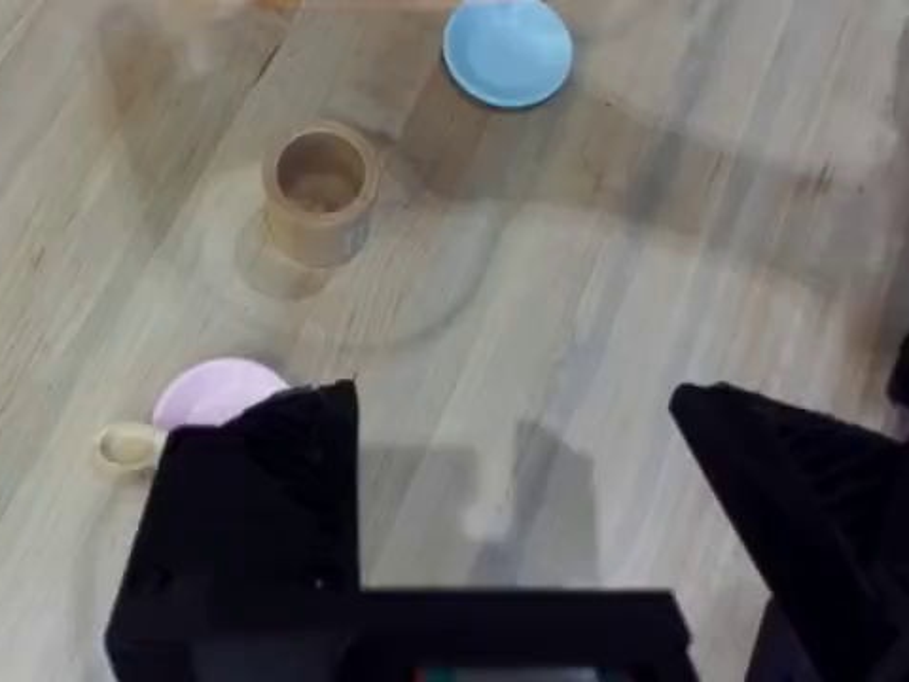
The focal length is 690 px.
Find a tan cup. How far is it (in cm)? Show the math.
Pixel: (320, 169)
Edges: (320, 122), (320, 266)
Size in the image = 266 − 122 = 144 px
Real size ≈ 7.6 cm
Depth = focal length × real size / size in the image = 690 × 7.6 / 144 = 36.4 cm
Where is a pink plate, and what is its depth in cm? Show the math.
Pixel: (224, 385)
Edges: (154, 421), (264, 366)
Size in the image = √((264 − 154)² + (421 − 366)²) = 123 px
Real size ≈ 6.2 cm
Depth = focal length × real size / size in the image = 690 × 6.2 / 123 = 34.8 cm
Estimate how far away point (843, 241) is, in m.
0.41
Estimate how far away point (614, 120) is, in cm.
42.1
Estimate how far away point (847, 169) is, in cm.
42.5
